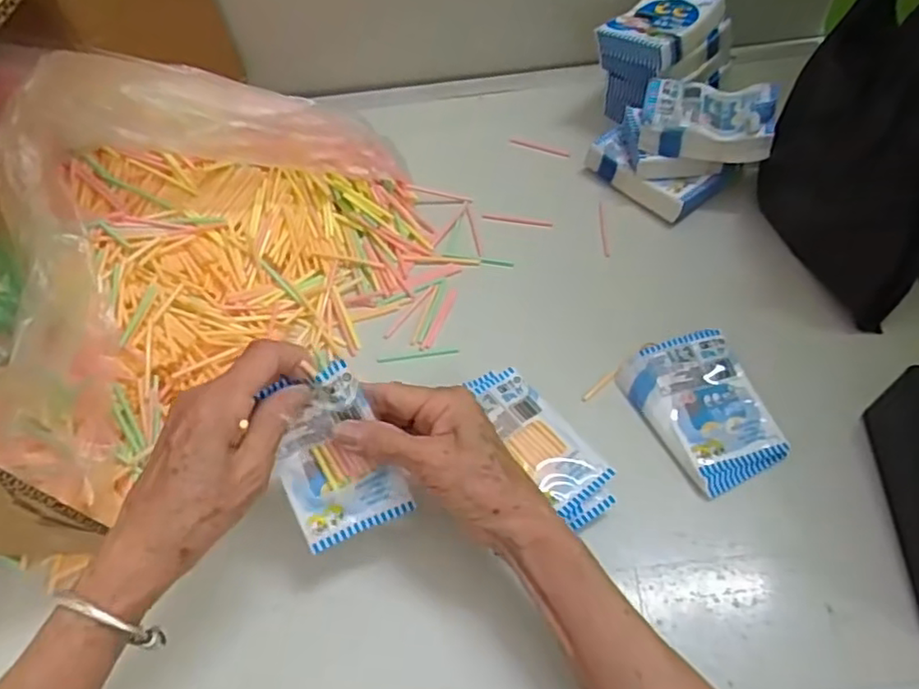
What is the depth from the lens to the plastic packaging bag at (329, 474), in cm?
38.1
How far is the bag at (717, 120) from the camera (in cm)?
55.1
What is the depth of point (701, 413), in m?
0.460
